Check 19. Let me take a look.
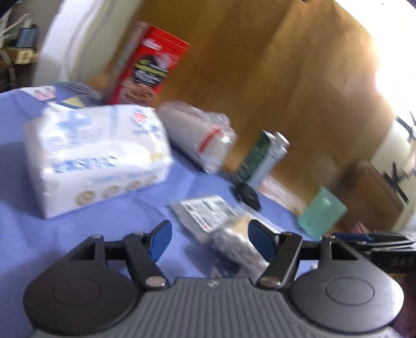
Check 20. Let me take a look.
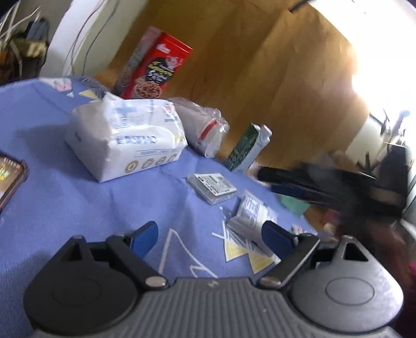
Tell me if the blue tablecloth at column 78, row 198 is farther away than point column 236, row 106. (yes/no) no
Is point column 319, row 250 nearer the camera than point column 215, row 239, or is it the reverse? point column 319, row 250
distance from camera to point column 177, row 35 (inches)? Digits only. 15.7
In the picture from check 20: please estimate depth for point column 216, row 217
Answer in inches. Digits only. 9.3
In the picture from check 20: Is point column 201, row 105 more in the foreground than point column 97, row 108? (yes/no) no
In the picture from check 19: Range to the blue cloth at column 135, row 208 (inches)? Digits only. 6.8
